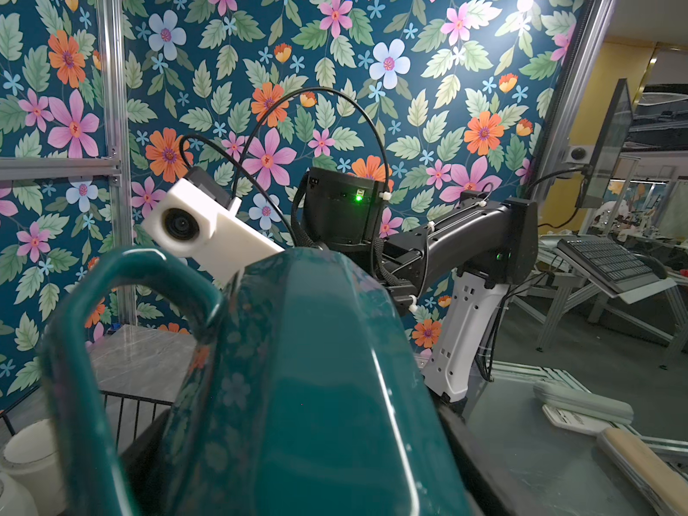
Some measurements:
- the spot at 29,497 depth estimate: 0.283 metres
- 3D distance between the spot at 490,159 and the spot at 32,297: 1.024 metres
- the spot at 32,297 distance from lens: 0.492 metres
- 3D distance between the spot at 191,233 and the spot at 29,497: 0.399 metres
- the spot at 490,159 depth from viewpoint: 0.738 metres
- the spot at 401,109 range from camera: 0.687 metres
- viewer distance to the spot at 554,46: 0.685 metres
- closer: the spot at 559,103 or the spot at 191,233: the spot at 191,233
